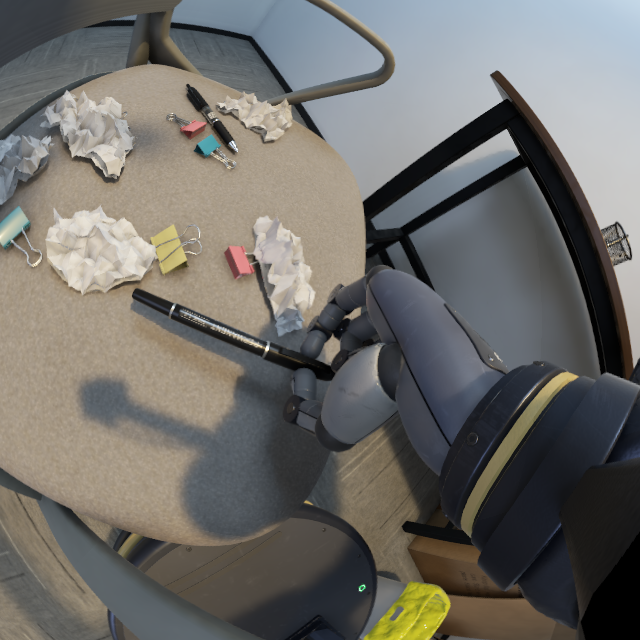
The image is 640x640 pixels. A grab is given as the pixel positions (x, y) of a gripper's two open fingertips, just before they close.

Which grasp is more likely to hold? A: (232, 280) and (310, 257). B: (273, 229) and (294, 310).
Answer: A

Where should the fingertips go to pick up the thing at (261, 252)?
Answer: [[237, 286], [307, 252]]

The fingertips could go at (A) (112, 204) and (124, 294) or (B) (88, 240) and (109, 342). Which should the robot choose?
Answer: A

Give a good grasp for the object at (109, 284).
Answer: [[103, 298], [111, 205]]

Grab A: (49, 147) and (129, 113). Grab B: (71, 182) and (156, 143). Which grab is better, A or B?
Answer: A

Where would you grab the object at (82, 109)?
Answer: [[60, 150], [122, 113]]

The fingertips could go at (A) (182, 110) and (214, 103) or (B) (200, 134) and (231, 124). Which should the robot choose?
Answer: A

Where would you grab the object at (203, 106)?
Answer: [[197, 117], [218, 115]]

